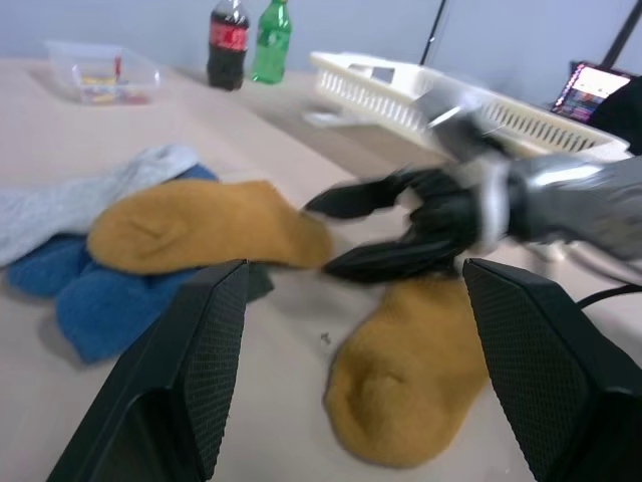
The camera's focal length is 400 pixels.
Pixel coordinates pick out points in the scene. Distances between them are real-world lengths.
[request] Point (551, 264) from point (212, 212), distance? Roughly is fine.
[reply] ~320 millimetres
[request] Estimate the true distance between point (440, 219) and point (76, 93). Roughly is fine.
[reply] My estimate is 462 millimetres.
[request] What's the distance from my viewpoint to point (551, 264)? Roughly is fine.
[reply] 375 millimetres.
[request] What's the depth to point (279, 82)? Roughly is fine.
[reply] That's 767 millimetres.
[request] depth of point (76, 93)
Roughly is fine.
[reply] Point (76, 93) sits about 469 millimetres away.
